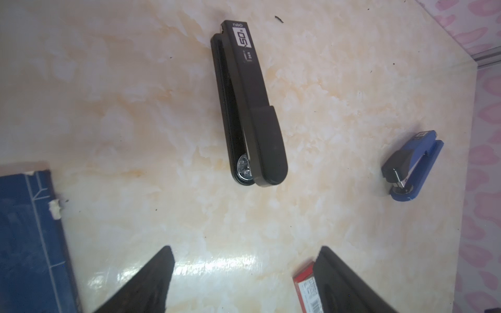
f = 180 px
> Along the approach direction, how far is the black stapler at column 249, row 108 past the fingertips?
90 millimetres
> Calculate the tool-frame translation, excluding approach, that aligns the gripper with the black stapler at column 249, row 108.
6 millimetres to the right / 54 millimetres up
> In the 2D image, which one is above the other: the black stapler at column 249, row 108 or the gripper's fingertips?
the black stapler at column 249, row 108
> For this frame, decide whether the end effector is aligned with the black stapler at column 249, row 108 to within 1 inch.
no
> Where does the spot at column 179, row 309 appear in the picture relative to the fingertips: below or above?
below
